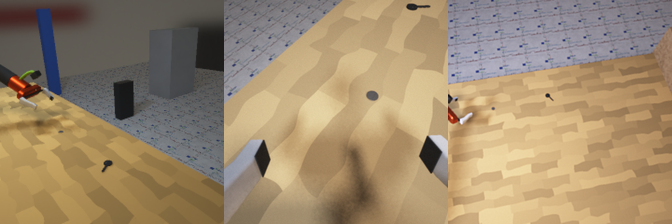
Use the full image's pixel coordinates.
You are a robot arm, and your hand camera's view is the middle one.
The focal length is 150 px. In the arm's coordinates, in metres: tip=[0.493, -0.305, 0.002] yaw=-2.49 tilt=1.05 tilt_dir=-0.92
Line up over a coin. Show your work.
Coin: pixel (372, 95)
Going straight down, the gripper lands at: (338, 166)
Gap right in the image ≈ 0.060 m
Gap up in the image ≈ 0.103 m
Image right, in the arm's axes = (cos(yaw), sin(yaw)) = (cos(-2.49), sin(-2.49)) = (-0.795, -0.606)
Image up, in the arm's axes = (-sin(yaw), cos(yaw)) = (0.606, -0.795)
Move = gap right · image right + gap up · image up = 0.060 · (-0.795, -0.606) + 0.103 · (0.606, -0.795) = (0.015, -0.118) m
Goal = tip + move = (0.493, -0.305) + (0.015, -0.118) = (0.508, -0.423) m
Distance to move = √(0.015² + (-0.118)²) = 0.119 m
Lined up before the move (within 0.02 m)? 0.119 ≥ 0.02, so no
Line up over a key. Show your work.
Key: pixel (415, 6)
Going straight down, the gripper lands at: (338, 166)
Gap right in the image ≈ 0.212 m
Gap up in the image ≈ 0.367 m
Image right, in the arm's axes = (cos(yaw), sin(yaw)) = (cos(-2.49), sin(-2.49)) = (-0.795, -0.606)
Image up, in the arm's axes = (-sin(yaw), cos(yaw)) = (0.606, -0.795)
Move = gap right · image right + gap up · image up = 0.212 · (-0.795, -0.606) + 0.367 · (0.606, -0.795) = (0.054, -0.420) m
Goal = tip + move = (0.493, -0.305) + (0.054, -0.420) = (0.547, -0.725) m
Distance to move = √(0.054² + (-0.420)²) = 0.423 m
Lined up before the move (within 0.02 m)? 0.423 ≥ 0.02, so no
